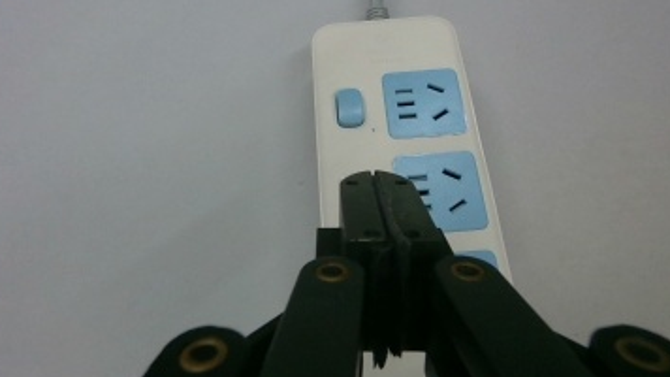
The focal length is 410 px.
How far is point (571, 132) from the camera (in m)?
0.207
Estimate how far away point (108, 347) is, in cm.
17.4
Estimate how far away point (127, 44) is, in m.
0.241
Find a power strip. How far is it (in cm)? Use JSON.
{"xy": [394, 104], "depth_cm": 18.2}
